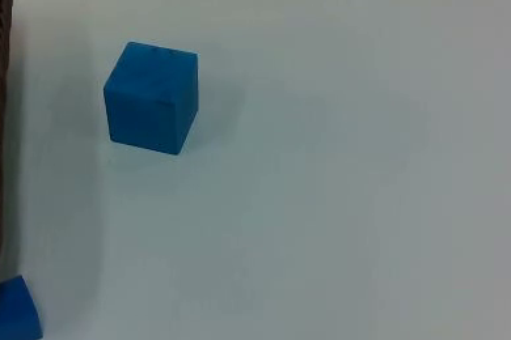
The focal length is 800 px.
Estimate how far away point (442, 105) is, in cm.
54.8
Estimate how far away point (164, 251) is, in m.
0.478
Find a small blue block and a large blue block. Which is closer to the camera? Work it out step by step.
Small blue block: at (9, 315), depth ≈ 42.4 cm
Large blue block: at (152, 97), depth ≈ 49.5 cm
Compare the depths: 42.4 < 49.5
Answer: small blue block
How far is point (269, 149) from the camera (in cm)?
52.9
